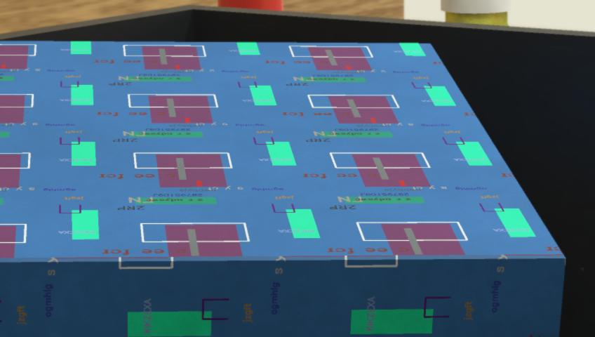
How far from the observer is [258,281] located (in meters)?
0.500

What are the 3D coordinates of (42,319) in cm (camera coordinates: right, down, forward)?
(-6.4, 3.8, 49.7)

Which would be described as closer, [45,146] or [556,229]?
[45,146]

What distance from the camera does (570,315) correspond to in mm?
735

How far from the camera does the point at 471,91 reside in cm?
74.5

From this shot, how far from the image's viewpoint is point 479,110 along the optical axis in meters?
0.744

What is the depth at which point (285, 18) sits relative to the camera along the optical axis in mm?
791

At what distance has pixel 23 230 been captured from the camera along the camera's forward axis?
20.06 inches

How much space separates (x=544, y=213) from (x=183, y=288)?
26.5 centimetres

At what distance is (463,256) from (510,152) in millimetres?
239

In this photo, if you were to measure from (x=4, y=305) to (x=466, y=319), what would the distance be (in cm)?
11.7

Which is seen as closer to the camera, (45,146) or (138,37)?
(45,146)

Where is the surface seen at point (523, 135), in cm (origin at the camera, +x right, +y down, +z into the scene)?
(8.3, -1.2, 73.5)

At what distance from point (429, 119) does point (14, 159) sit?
0.428ft

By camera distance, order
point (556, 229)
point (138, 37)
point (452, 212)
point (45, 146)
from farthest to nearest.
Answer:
point (138, 37) > point (556, 229) > point (45, 146) > point (452, 212)

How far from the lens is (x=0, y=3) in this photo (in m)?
4.958

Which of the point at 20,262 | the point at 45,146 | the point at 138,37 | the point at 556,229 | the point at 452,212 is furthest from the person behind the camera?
the point at 138,37

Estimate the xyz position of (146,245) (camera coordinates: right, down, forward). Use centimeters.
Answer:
(-3.8, 1.9, 50.3)

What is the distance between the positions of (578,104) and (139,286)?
0.268 metres

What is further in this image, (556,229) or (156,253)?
(556,229)

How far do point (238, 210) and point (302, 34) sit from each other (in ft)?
0.874

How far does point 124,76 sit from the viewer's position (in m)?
0.642

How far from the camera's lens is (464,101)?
63.0 cm
